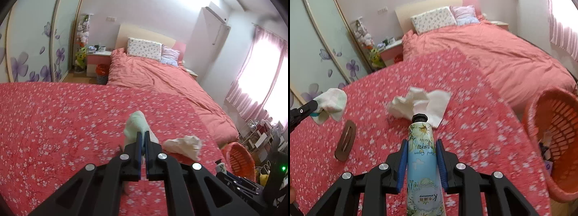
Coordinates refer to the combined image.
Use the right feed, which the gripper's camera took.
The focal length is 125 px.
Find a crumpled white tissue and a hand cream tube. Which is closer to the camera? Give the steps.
Crumpled white tissue: pixel (421, 105), depth ≈ 20.5 cm
Hand cream tube: pixel (423, 162), depth ≈ 9.5 cm
Depths: 9.5 < 20.5
Closer: hand cream tube
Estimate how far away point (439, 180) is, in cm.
9.1
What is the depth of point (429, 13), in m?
1.49
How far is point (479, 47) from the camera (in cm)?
91.5
